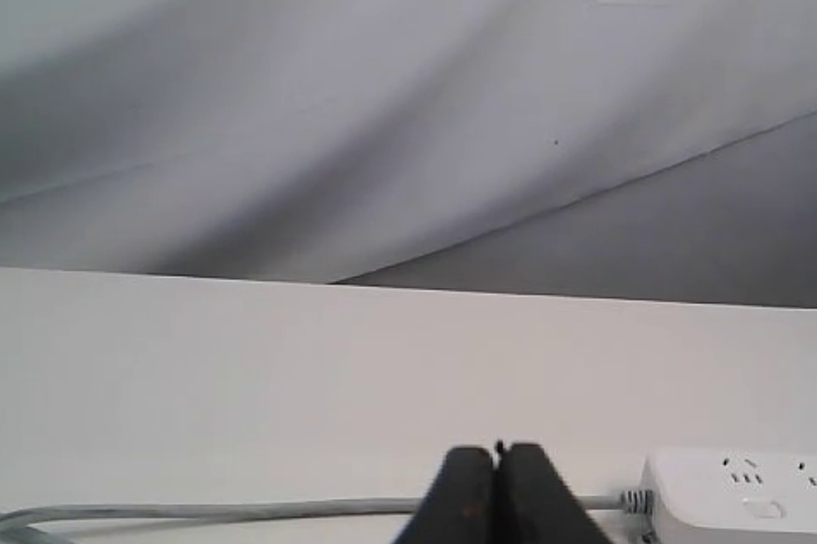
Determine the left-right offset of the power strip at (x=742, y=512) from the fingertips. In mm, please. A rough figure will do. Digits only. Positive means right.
+124

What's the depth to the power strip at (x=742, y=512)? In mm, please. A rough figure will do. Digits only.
416

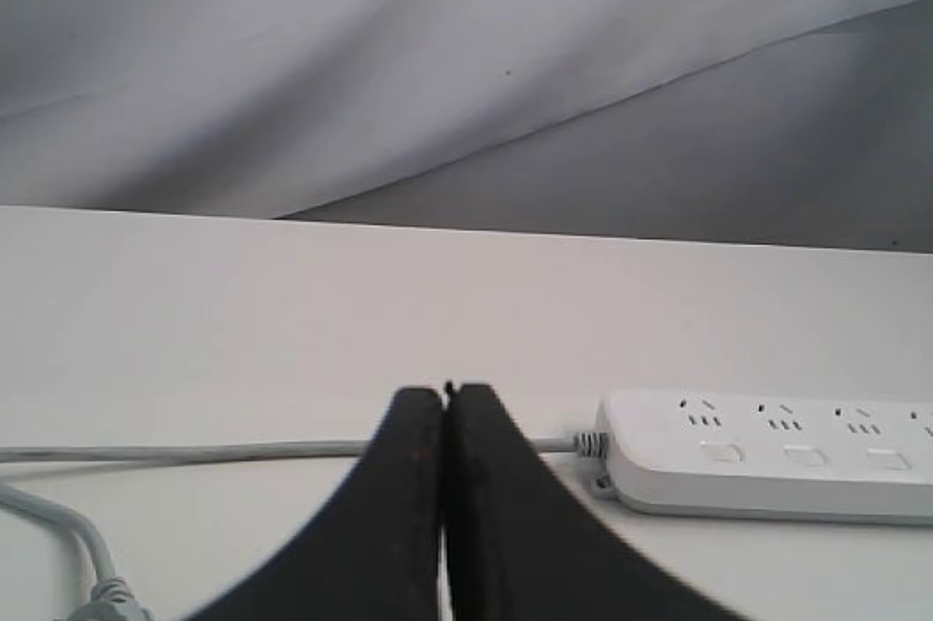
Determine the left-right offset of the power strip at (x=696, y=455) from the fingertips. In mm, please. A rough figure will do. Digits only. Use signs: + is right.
+122

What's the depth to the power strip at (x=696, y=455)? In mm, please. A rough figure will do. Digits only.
417

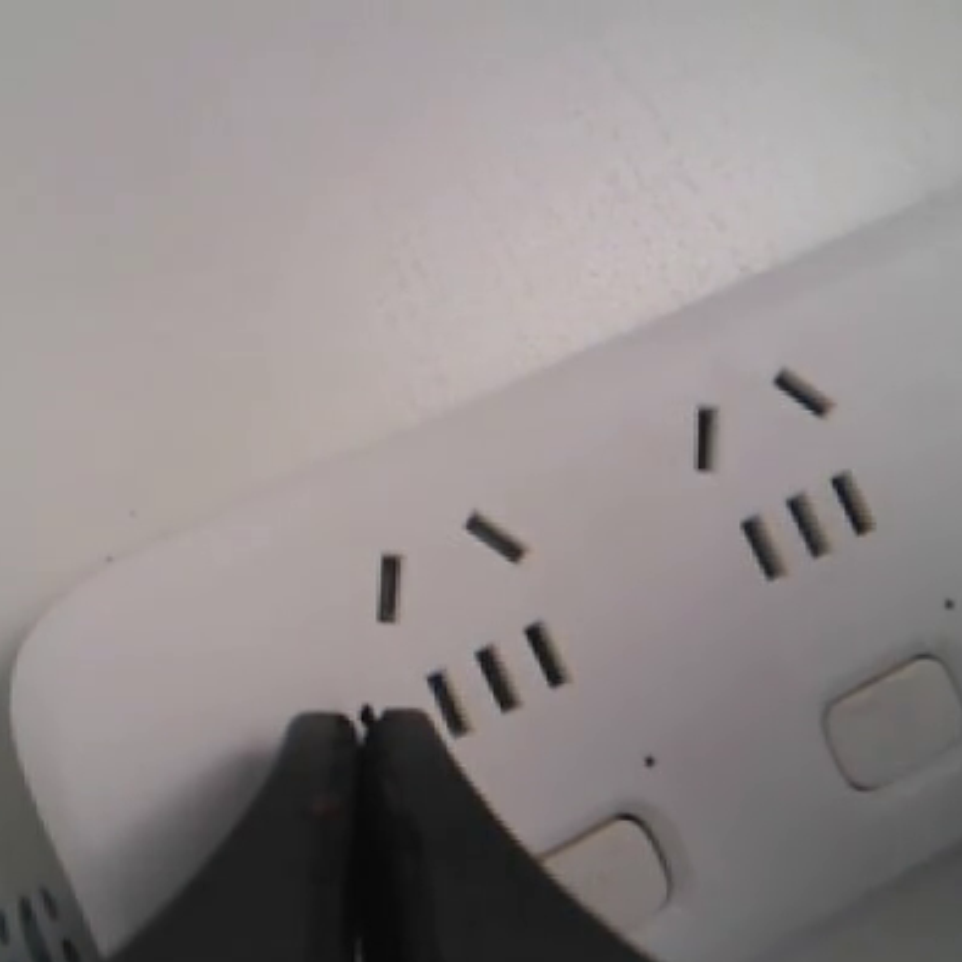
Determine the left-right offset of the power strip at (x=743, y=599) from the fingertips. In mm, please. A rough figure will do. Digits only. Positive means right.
+45

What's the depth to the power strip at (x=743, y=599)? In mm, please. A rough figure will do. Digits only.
141

